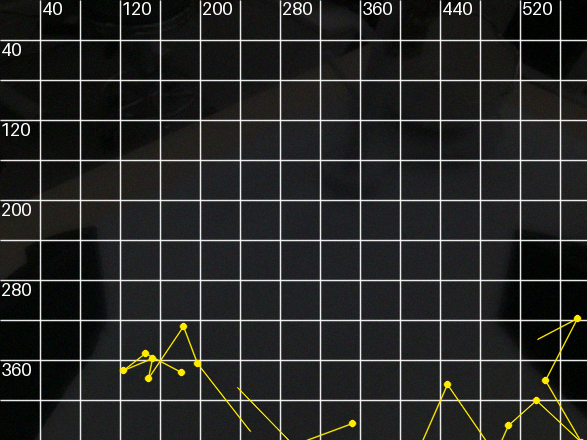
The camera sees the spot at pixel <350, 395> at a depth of 27.2 cm.
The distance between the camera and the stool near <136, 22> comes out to 99.8 cm.
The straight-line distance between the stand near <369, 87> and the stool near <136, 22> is 88.9 cm.
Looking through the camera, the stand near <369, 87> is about 33.4 cm away.
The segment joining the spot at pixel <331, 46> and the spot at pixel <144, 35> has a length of 112.0 cm.
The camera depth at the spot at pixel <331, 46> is 194.1 cm.
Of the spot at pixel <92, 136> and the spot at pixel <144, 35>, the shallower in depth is the spot at pixel <144, 35>.
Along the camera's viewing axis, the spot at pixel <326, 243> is 35.1 cm out.
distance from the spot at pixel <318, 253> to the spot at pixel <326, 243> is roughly 1.2 cm
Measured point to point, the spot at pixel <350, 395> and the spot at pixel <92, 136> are 134.8 cm apart.
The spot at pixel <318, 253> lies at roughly 34.4 cm from the camera.
